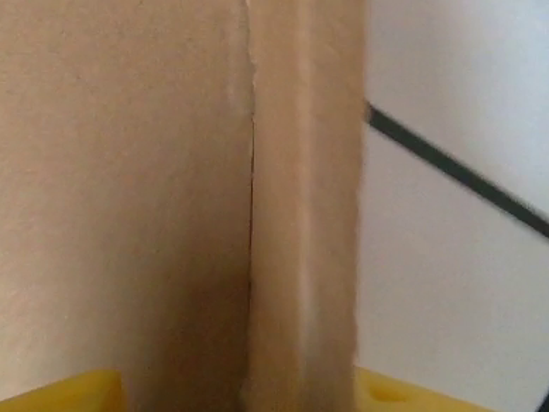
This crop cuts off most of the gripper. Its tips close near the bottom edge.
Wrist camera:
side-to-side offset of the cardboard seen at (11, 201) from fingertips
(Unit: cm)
left: 4
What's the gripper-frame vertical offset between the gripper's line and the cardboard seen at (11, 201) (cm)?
up: 2
